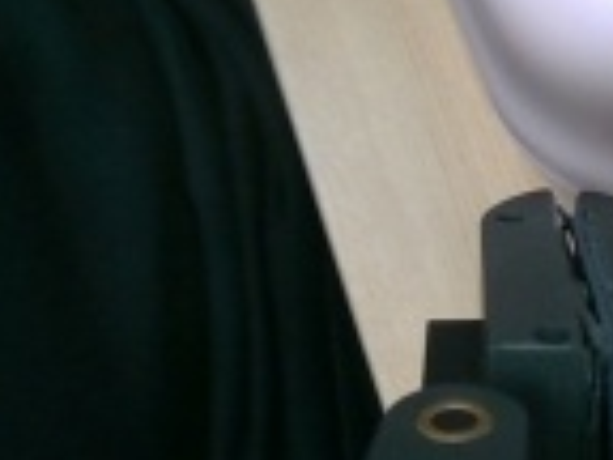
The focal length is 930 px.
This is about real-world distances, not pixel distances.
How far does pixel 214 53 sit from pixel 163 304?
0.085m

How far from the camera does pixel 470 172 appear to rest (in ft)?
0.801

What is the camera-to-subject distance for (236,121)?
0.951ft

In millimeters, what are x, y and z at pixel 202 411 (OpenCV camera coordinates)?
(-27, 50, 269)

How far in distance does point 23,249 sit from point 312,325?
8.0 centimetres

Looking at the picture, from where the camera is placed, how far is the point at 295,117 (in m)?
0.269

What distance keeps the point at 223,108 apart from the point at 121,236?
52 mm

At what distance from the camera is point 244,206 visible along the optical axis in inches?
11.05

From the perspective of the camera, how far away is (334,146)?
0.262 metres

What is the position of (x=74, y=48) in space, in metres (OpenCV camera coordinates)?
(-0.066, -0.054, 0.288)

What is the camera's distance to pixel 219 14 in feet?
1.012

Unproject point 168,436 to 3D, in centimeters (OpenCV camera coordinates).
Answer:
(-3.5, 5.6, 26.3)

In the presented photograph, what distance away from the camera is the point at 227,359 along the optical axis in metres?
0.272

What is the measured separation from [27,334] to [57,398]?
0.018 meters

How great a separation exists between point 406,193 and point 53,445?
0.358 ft

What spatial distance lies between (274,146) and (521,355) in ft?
0.705

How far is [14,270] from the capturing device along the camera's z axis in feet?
0.835

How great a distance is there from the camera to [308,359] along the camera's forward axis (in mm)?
276
